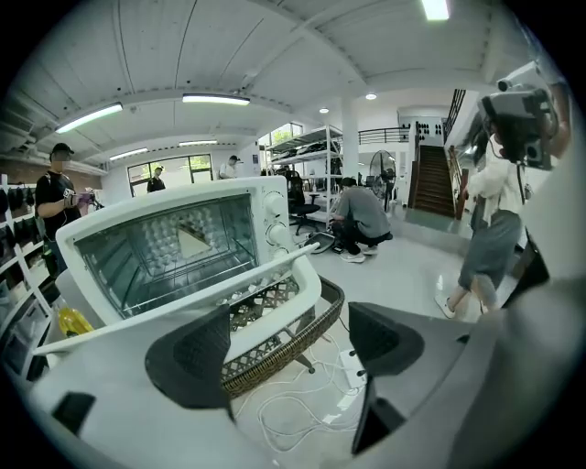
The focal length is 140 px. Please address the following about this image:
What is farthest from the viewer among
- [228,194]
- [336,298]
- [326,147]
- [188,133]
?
[188,133]

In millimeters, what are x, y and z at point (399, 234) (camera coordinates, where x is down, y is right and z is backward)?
(-47, 2085, -2284)

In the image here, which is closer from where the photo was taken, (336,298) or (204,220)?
(336,298)

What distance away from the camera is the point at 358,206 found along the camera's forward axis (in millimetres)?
1392

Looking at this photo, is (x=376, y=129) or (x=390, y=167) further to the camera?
(x=376, y=129)

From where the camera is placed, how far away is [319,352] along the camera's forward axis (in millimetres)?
647

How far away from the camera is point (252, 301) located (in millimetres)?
305

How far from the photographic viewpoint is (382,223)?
1368 millimetres

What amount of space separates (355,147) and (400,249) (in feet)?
6.822

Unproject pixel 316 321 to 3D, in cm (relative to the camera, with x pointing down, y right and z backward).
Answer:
(16.8, 4.8, -24.7)

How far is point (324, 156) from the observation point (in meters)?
2.499

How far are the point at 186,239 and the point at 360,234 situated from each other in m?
1.539

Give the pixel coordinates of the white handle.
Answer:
[268,269]

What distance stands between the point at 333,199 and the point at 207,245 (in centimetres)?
285.5

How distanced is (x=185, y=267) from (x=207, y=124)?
4.874 meters

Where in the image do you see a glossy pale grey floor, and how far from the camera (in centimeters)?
(403, 284), 111.2 centimeters

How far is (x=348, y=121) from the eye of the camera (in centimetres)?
216.3

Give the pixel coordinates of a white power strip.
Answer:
(352,366)

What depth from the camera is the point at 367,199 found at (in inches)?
53.49

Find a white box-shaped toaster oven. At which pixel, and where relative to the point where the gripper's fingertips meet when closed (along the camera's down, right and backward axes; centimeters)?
(184, 234), offset (-6.0, -29.3, -20.3)

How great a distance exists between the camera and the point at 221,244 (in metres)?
0.454
